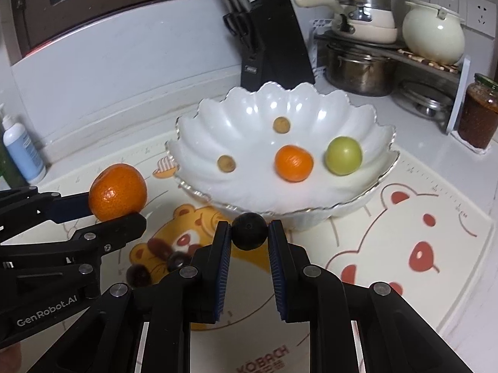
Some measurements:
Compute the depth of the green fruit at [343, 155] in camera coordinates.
Roughly 262 millimetres.

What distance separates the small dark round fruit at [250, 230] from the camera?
Close to 117 millimetres.

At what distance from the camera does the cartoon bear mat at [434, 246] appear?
The camera is 191 millimetres from the cartoon bear mat.

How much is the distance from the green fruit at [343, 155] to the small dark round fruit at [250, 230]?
Roughly 189 millimetres in a straight line.

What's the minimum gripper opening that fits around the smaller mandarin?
About 47 millimetres across.

